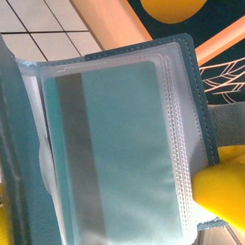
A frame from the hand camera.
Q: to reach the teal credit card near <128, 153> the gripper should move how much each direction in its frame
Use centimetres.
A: Left: 0.6 cm; up: 0.3 cm; forward: 2.1 cm
